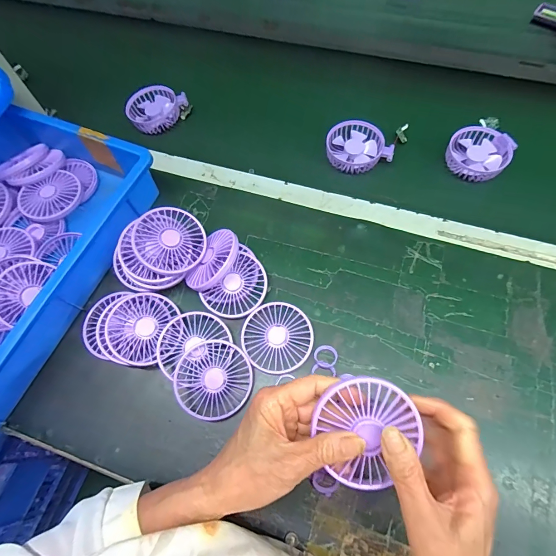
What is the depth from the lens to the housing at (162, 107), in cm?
59.9
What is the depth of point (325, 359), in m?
0.40
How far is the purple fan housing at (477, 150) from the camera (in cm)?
52.3
